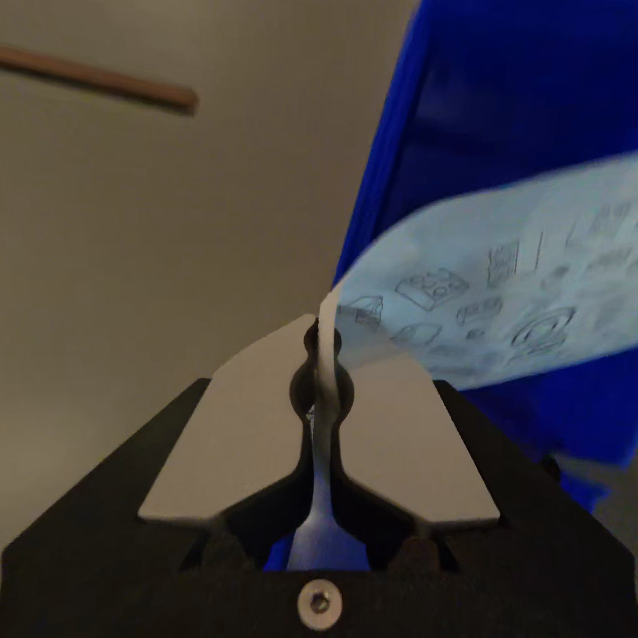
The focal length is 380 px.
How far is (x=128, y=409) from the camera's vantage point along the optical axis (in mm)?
334

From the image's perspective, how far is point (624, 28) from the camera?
0.839 feet

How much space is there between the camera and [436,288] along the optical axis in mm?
113

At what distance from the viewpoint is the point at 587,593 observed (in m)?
0.05

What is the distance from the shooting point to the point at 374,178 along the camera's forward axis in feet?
0.90

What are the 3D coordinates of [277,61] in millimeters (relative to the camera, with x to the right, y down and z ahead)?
(-31, -198, 310)

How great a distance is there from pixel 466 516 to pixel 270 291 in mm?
265

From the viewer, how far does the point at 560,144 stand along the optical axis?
0.33m

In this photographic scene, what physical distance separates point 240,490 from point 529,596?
48 millimetres

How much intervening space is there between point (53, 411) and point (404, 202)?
374 mm

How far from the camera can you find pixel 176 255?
12.78 inches

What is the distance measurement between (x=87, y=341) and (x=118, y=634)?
13.64 inches

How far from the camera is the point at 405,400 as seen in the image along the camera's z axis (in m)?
0.09

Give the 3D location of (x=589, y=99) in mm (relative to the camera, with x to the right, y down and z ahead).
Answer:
(221, -176, 317)

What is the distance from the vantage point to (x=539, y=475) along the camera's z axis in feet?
0.23

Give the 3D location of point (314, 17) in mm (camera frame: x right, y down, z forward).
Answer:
(-3, -228, 306)
